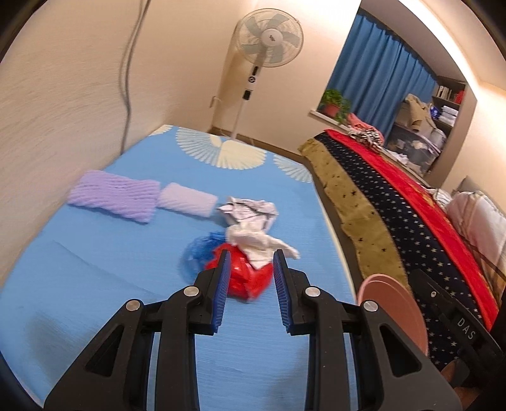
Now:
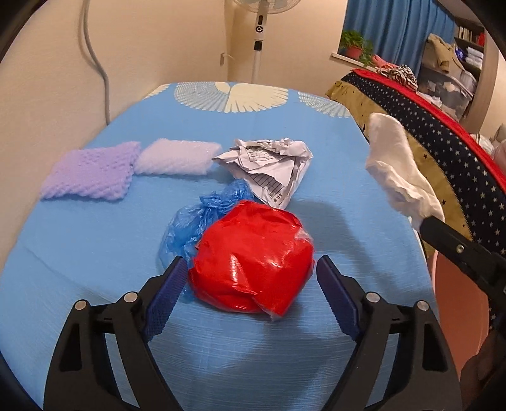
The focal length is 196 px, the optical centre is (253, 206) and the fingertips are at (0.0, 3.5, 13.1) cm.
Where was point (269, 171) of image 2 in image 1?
[249, 221]
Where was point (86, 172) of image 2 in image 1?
[117, 195]
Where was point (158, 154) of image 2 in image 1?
[174, 195]
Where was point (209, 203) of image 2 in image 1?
[215, 237]
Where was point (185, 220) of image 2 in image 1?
[201, 245]
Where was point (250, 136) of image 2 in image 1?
[237, 193]
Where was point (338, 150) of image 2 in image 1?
[297, 209]
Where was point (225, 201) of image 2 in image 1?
[225, 237]
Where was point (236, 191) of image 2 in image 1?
[230, 232]
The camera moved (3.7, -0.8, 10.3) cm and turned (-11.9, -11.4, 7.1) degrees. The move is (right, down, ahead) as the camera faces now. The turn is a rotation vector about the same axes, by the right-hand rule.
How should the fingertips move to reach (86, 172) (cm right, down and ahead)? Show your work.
In image 1: (117, 195)
Lens distortion: too large to triangulate
Depth ≈ 15.8 cm
Right of the camera ≈ -18.8 cm
Down from the camera ≈ -3.9 cm
From the fingertips = (right, down, depth) - fingertips = (-18.8, -3.9, 15.8) - (0.0, 3.5, 13.1) = (-18.8, -7.4, 2.7) cm
Is that point where the fingertips would close? no
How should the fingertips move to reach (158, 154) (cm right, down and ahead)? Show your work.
In image 1: (174, 195)
Lens distortion: too large to triangulate
Depth ≈ 19.3 cm
Right of the camera ≈ -10.5 cm
Down from the camera ≈ -5.8 cm
From the fingertips = (right, down, depth) - fingertips = (-10.5, -5.8, 19.3) - (0.0, 3.5, 13.1) = (-10.5, -9.3, 6.2) cm
Is that point where the fingertips would close? no
